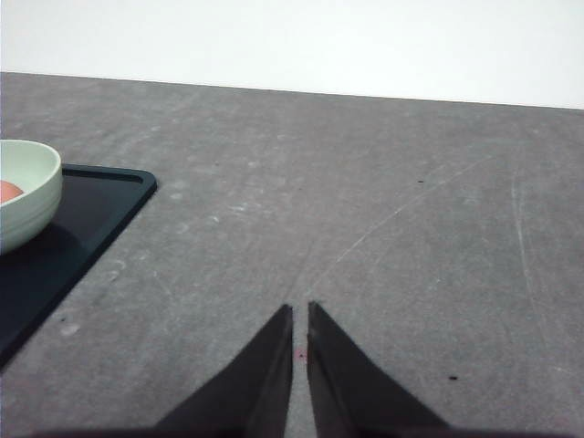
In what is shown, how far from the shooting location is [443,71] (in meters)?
0.67

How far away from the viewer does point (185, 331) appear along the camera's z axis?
0.27 metres

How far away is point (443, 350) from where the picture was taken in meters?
0.26

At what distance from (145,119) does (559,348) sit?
53.7 centimetres

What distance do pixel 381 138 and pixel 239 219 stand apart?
10.21 inches

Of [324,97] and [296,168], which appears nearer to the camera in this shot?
[296,168]

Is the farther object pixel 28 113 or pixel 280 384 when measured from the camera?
pixel 28 113

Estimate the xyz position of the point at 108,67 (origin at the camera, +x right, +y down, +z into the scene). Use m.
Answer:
(-0.337, -0.263, 0.729)

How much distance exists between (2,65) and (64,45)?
0.14 m

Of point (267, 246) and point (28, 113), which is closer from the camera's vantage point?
point (267, 246)

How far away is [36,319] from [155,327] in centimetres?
7.4

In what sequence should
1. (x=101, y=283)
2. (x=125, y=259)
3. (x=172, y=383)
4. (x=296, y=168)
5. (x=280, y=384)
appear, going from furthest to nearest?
1. (x=296, y=168)
2. (x=125, y=259)
3. (x=101, y=283)
4. (x=172, y=383)
5. (x=280, y=384)

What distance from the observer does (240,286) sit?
0.30m

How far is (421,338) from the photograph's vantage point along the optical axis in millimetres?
268

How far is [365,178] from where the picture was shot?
452 millimetres

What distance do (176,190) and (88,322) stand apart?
6.87 inches

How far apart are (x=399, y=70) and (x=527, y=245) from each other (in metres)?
0.42

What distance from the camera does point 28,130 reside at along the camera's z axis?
0.53 meters

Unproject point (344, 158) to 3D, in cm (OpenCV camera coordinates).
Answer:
(5.3, -7.1, 49.3)

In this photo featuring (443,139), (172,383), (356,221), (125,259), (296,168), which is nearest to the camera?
(172,383)

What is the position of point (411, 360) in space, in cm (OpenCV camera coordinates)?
(6.9, 8.7, 25.4)

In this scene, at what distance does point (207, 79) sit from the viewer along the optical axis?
719mm

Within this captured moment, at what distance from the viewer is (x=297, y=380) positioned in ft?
0.79
